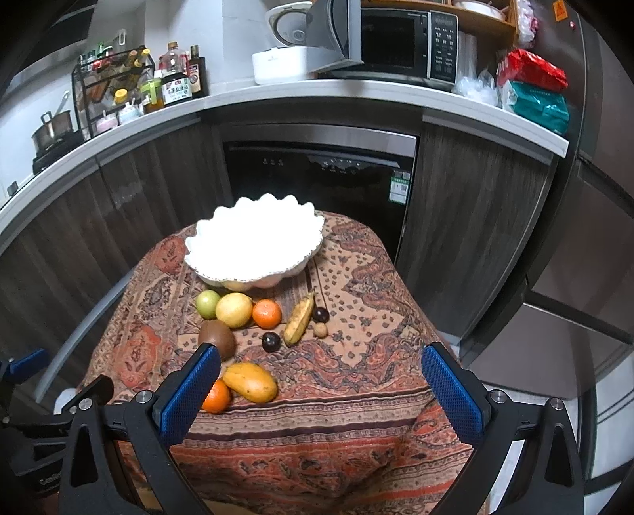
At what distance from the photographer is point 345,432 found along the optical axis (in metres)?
0.26

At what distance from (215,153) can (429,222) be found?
0.71 meters

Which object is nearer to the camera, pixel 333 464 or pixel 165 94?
pixel 333 464

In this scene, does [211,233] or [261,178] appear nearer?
[211,233]

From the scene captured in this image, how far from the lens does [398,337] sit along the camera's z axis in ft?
1.16

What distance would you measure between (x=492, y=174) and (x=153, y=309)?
30.11 inches

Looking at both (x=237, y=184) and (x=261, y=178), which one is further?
(x=237, y=184)

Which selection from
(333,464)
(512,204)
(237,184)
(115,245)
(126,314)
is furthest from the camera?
(237,184)

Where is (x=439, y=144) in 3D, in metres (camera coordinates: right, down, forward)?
(0.258, -0.276, 0.430)

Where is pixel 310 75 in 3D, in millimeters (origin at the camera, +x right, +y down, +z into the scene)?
(-32, -676, 640)

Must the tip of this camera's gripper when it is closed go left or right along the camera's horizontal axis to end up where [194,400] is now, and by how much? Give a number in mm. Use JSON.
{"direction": "left", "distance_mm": 51}

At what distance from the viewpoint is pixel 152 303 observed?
410 millimetres

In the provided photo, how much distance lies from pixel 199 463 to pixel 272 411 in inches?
5.08

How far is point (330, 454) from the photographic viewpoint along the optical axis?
0.23m

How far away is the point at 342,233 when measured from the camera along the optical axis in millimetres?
556

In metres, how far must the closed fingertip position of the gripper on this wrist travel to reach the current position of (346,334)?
0.24

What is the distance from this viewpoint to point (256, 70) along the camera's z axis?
26.40 inches

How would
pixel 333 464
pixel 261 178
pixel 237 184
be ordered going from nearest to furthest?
pixel 333 464
pixel 261 178
pixel 237 184

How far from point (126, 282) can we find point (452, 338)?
1104 millimetres

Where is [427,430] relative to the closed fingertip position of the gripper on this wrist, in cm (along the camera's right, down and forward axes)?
(12.0, 14.2, 8.6)

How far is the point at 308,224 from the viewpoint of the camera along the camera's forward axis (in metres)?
0.51

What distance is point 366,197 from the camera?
0.61 meters

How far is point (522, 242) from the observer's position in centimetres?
45.6

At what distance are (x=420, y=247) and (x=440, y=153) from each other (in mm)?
266

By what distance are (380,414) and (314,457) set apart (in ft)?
0.33

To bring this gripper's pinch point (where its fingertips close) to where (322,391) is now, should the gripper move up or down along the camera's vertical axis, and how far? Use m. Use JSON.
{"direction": "down", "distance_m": 0.121}

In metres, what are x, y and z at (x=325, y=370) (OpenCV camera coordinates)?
(0.007, 0.137, 0.321)
